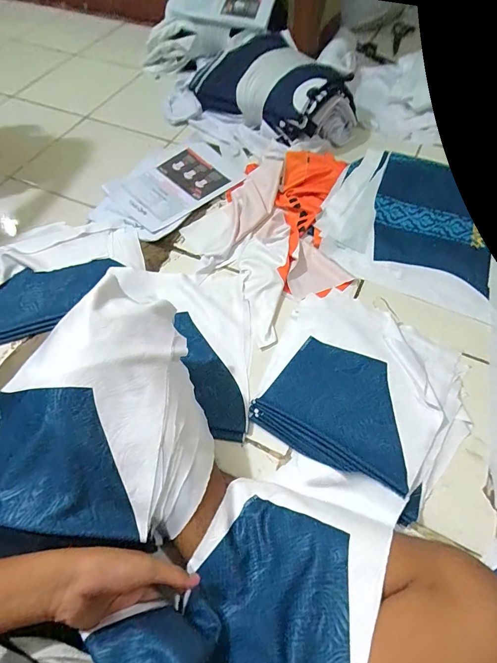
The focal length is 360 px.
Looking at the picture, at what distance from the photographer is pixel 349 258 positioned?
0.764 meters

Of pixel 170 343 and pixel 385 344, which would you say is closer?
pixel 170 343

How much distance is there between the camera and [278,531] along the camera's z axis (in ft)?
1.391

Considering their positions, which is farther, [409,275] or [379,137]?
[379,137]

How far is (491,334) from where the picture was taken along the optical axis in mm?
656

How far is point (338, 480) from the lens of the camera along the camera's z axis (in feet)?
1.731

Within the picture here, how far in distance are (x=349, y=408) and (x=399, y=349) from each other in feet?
0.459

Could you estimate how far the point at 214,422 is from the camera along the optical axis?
1.904 ft

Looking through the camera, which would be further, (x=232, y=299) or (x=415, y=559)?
(x=232, y=299)

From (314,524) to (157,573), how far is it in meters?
0.175

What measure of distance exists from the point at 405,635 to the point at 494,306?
571 mm

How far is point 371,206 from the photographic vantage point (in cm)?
80.6

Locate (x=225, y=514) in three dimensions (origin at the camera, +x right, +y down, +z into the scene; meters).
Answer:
(-0.028, 0.220, 0.441)

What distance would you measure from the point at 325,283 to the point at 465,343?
27.3 centimetres

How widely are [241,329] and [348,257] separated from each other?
28.2cm

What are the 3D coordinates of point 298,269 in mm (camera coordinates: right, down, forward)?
(103, -127, 745)

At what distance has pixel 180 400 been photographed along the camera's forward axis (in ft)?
1.523

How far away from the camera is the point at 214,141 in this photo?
0.996 meters

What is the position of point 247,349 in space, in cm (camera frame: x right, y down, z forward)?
(-0.1, 3.2, 65.8)

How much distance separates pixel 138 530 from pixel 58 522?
0.270 ft

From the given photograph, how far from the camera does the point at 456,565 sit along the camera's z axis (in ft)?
1.201

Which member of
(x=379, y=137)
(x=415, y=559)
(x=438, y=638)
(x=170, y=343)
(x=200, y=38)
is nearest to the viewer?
(x=438, y=638)

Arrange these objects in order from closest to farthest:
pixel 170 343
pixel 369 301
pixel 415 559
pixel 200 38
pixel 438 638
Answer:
pixel 438 638, pixel 415 559, pixel 170 343, pixel 369 301, pixel 200 38
